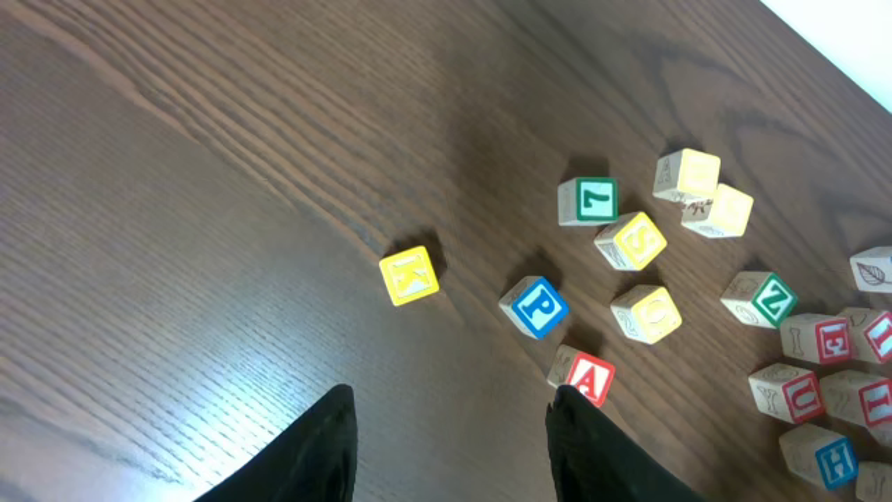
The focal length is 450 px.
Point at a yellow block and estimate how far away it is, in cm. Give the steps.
Location: (407, 269)
Edge pixels: (385, 283), (432, 267)
Size in pixels = √((432 − 385)² + (283 − 267)²) = 50 px
True size ≈ 3.1 cm
Distance = focal length × true size ÷ size in pixels = 450 × 3.1 ÷ 50 = 27.9 cm
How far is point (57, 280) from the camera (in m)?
0.276
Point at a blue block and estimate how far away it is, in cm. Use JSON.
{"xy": [838, 462], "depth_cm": 32.7}
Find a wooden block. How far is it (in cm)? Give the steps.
Location: (760, 299)
Edge pixels: (741, 321), (777, 275)
Size in pixels = √((777 − 741)² + (321 − 275)²) = 58 px
True size ≈ 4.2 cm
Distance = focal length × true size ÷ size in pixels = 450 × 4.2 ÷ 58 = 32.6 cm
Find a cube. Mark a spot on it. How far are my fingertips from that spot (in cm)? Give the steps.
Where the fingertips would meet: at (444, 411), depth ≈ 9.5 cm
Cube: at (534, 307), depth ≈ 29.3 cm
Forward = object depth − fingertip depth = 29.3 − 9.5 = 19.8 cm
Right of the fingertips ≈ 5.6 cm
Down from the fingertips ≈ 0.2 cm
Distance = √(forward² + right² + down²) = √(19.8² + 5.6² + 0.2²) = 20.6 cm
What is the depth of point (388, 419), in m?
0.306
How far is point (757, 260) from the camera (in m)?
0.355
